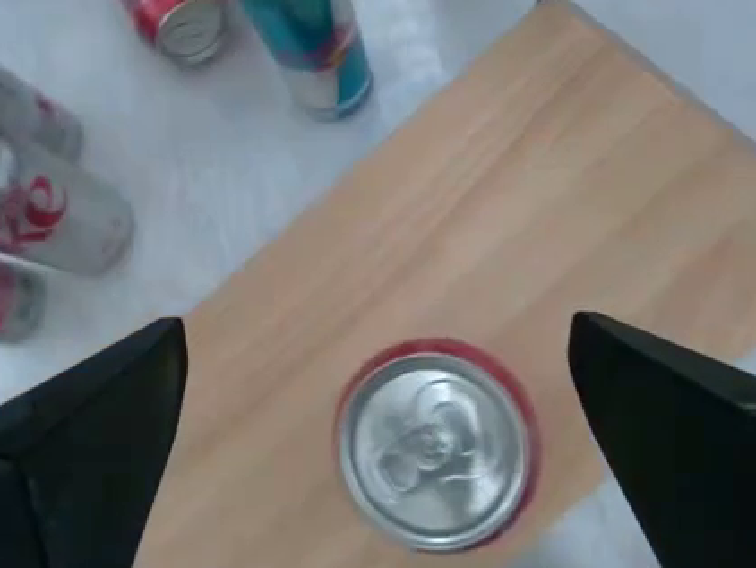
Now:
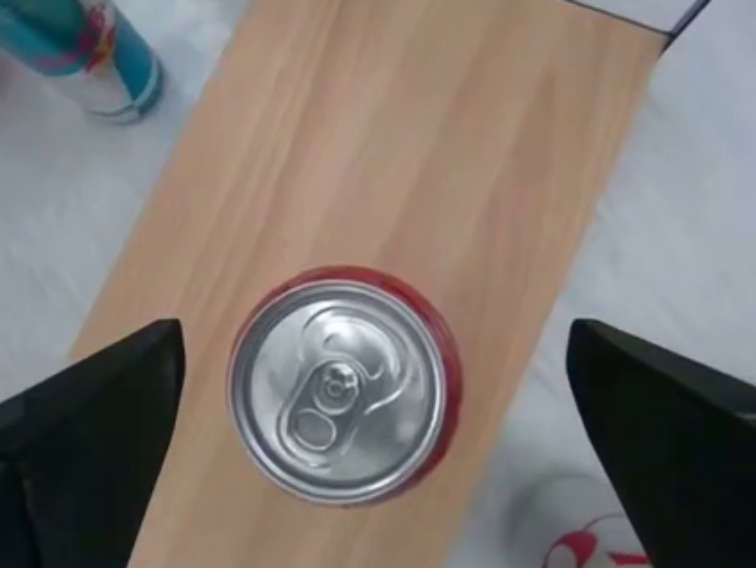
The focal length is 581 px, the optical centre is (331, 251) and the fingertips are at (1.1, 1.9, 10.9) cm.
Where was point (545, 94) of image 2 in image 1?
[716, 252]
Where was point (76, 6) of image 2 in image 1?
[328, 19]
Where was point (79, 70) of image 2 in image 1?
[307, 70]
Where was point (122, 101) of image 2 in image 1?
[328, 102]
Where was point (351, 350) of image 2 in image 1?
[454, 423]
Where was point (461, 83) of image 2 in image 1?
[637, 209]
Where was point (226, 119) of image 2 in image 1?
[411, 159]
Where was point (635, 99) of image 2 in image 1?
out of view
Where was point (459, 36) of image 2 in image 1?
[654, 166]
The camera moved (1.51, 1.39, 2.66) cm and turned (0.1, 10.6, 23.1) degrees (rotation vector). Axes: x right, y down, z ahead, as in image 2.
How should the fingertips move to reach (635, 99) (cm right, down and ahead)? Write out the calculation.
In image 1: out of view, so can't triangulate
Depth ≈ 27.0 cm
Right of the camera ≈ 14.3 cm
Down from the camera ≈ -7.1 cm
Offset = (right, down, depth) − fingertips = (14.3, -7.1, 27.0) − (1.1, 1.9, 10.9) = (13.2, -9.0, 16.1) cm
Between the fingers? no
